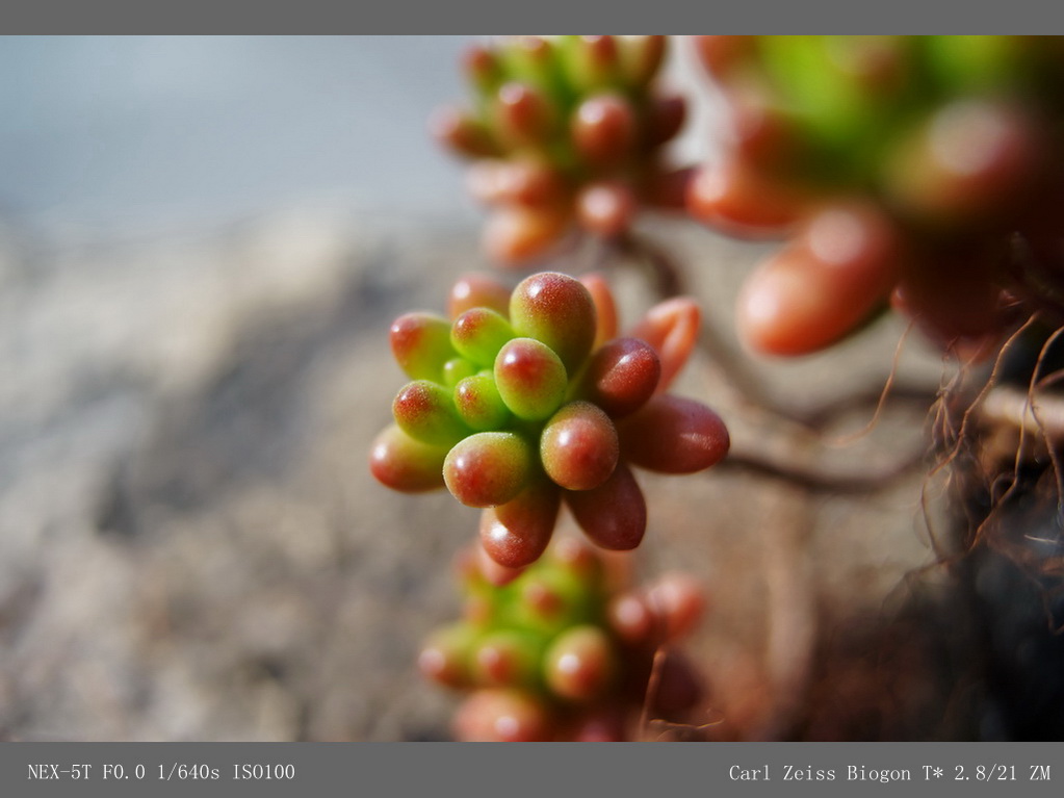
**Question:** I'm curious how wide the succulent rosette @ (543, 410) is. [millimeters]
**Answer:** 28 millimeters.

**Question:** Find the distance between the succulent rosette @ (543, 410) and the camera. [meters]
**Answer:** 0.081 meters.

